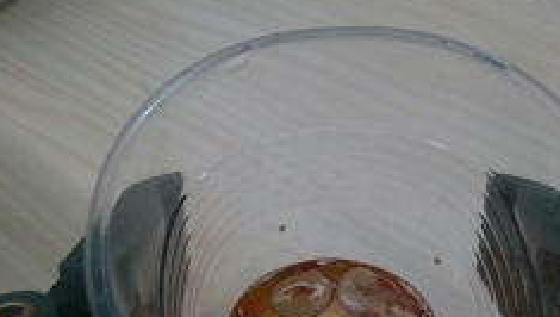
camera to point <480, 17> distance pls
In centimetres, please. 27.2 centimetres
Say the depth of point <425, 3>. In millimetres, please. 280 millimetres
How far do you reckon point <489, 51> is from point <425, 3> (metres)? 0.047 metres
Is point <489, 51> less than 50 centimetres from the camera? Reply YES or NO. YES
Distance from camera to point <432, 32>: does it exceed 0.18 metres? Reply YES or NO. YES
